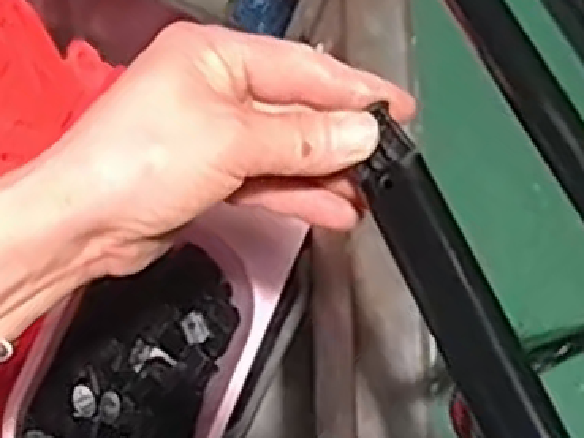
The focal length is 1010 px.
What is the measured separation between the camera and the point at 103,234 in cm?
35.3

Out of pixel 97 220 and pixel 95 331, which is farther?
pixel 95 331

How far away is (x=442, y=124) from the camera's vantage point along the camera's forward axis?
67.8cm

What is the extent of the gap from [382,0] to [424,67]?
54 mm

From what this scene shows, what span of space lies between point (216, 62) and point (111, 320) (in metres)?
0.41

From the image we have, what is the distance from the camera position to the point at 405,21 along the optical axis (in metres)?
0.69

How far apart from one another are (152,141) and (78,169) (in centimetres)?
2.7

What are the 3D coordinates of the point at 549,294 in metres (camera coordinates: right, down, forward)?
(0.153, 0.047, 0.656)

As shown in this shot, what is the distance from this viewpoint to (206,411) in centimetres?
74.5

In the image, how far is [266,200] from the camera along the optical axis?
40.3 cm

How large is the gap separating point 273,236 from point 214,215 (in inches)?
1.78

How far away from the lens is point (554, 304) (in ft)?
2.15

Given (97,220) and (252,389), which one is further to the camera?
(252,389)

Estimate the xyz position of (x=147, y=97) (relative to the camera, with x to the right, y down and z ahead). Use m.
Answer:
(-0.050, -0.043, 0.353)

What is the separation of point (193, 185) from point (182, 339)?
1.455ft

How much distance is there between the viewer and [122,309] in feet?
2.46

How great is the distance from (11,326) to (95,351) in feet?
1.25

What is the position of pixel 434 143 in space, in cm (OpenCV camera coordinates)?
(8.9, -4.8, 68.0)

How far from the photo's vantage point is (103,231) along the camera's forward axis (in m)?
0.35

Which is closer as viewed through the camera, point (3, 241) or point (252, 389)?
point (3, 241)

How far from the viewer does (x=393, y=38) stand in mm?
696
